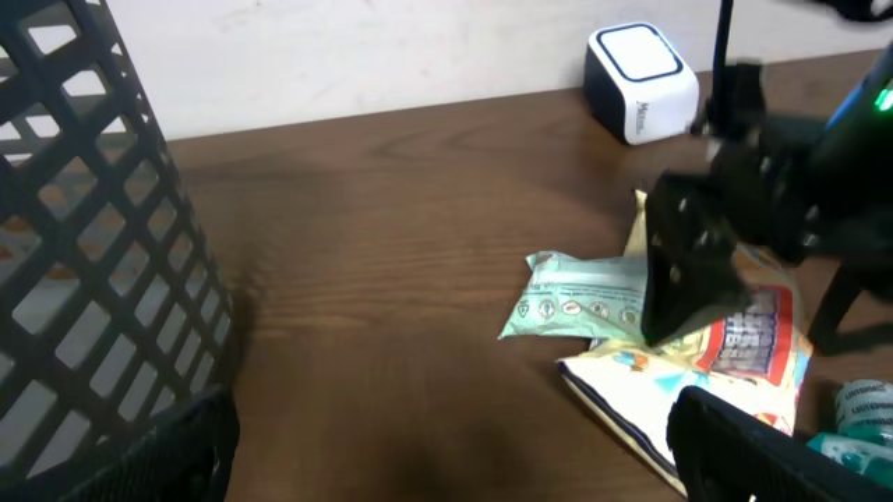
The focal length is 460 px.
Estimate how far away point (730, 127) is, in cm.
22.4
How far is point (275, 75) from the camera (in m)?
0.557
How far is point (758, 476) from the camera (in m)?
0.068
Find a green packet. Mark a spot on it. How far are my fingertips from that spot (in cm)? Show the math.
Where the fingertips would meet: at (445, 412), depth ≈ 9.5 cm
Green packet: at (581, 300), depth ≈ 29.2 cm
Forward = object depth − fingertip depth = 29.2 − 9.5 = 19.7 cm
Right of the fingertips ≈ 8.5 cm
Down from the fingertips ≈ -0.2 cm
Total distance = √(forward² + right² + down²) = √(19.7² + 8.5² + (-0.2)²) = 21.5 cm
